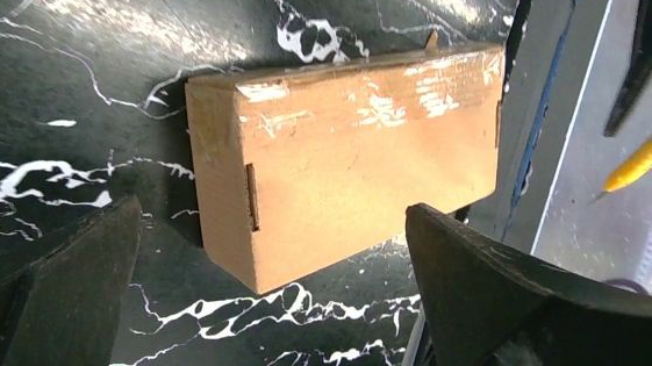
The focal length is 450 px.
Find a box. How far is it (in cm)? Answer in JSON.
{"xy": [315, 157], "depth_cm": 20.3}
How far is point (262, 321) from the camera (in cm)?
27.4
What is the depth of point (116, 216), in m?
0.13
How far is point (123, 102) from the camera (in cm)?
20.3
